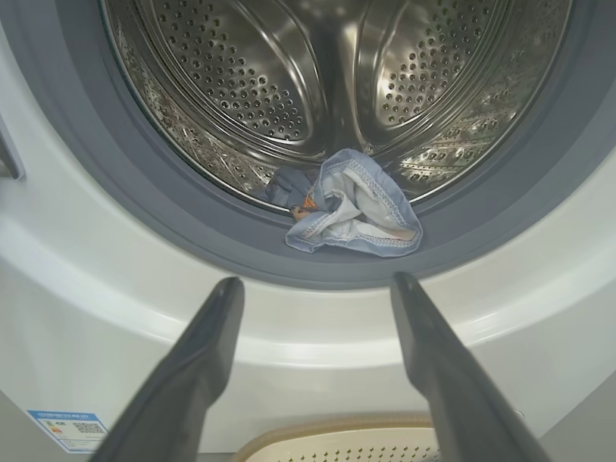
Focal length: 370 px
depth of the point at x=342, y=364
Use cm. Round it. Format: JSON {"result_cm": 31}
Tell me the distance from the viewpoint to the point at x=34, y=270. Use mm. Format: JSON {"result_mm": 237}
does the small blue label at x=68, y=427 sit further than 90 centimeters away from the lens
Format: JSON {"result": false}
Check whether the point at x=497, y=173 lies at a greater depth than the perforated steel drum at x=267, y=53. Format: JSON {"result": false}
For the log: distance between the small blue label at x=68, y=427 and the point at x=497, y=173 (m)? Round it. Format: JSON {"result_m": 0.45}
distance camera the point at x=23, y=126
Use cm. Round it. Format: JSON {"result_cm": 19}
